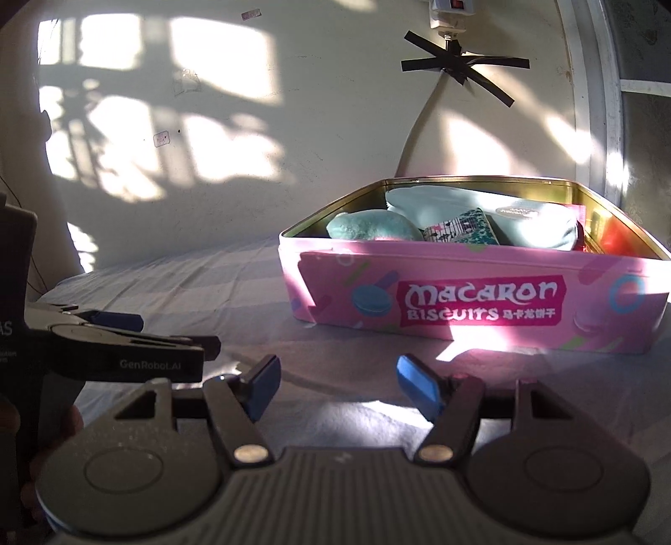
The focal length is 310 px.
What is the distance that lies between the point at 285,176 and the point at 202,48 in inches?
10.91

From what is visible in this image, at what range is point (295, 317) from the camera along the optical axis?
0.843 feet

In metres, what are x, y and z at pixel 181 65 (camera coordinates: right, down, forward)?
(-0.268, -0.368, 0.365)

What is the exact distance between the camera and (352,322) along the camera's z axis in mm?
231

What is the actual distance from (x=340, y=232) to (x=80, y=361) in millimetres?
186

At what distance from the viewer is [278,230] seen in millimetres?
514

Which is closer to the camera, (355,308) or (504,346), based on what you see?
(504,346)

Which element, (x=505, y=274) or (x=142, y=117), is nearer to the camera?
(x=505, y=274)

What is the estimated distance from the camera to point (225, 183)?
1.553ft

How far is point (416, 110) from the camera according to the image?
0.418 metres

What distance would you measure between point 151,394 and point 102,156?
0.613m

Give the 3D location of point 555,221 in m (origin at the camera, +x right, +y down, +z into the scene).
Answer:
(0.188, -0.059, 0.228)

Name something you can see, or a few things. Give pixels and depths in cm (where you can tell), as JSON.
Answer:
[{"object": "white cable", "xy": [408, 138]}, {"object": "small patterned pack", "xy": [461, 227], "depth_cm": 23.8}, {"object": "teal plush", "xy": [369, 227], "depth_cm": 22.6}, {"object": "pale blue pouch", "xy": [516, 218], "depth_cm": 24.4}]

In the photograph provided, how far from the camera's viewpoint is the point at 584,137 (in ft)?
1.284

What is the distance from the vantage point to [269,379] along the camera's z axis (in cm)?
11.5

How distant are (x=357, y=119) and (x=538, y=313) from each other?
39.1 cm

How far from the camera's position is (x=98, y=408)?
17.6 cm

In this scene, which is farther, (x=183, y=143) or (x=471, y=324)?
(x=183, y=143)
